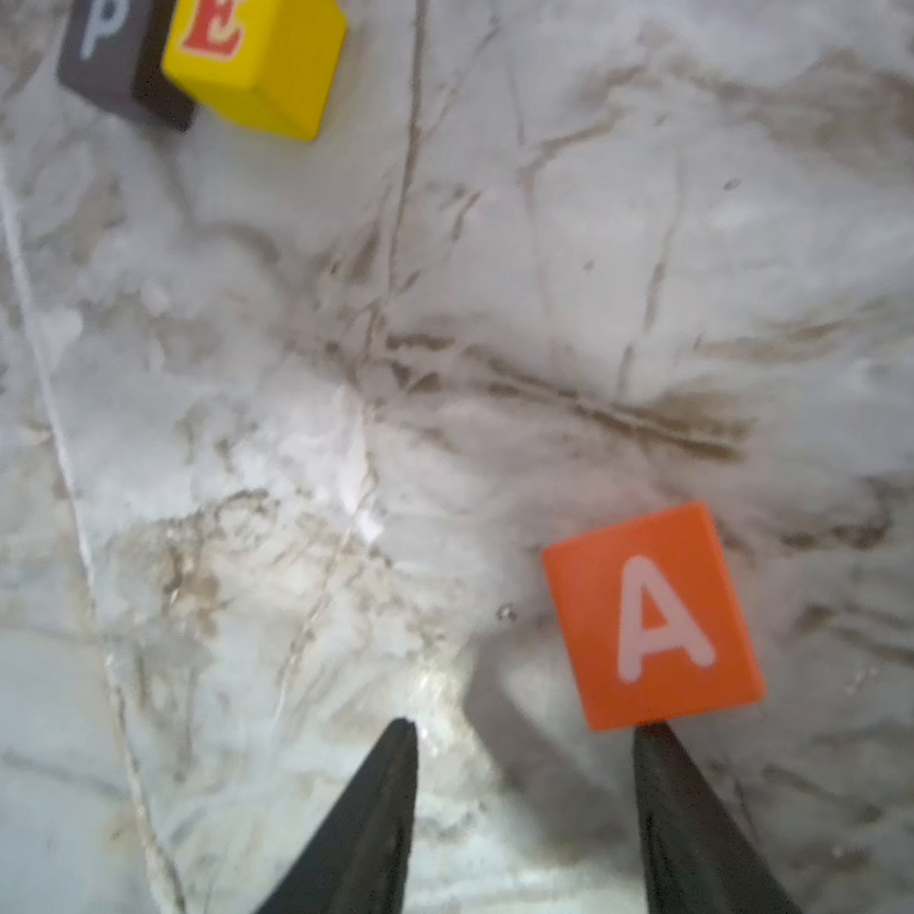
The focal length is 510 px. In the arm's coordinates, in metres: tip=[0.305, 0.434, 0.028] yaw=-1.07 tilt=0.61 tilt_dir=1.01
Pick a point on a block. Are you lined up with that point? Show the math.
Block: pixel (653, 617)
Where the gripper would land if it went straight down: (545, 724)
Error right in the image ≈ 0.024 m
Error up in the image ≈ 0.025 m
Image right, in the arm's axes = (cos(yaw), sin(yaw)) = (cos(-1.07), sin(-1.07)) = (0.480, -0.877)
Image up, in the arm's axes = (-sin(yaw), cos(yaw)) = (0.877, 0.480)
Move = error right · image right + error up · image up = 0.024 · (0.480, -0.877) + 0.025 · (0.877, 0.480) = (0.033, -0.009) m
New position = tip + move = (0.305, 0.434) + (0.033, -0.009) = (0.338, 0.425) m
Length of the move = √(0.033² + (-0.009)²) = 0.034 m
Lined up (within 0.02 m)? 0.034 ≥ 0.02, so no
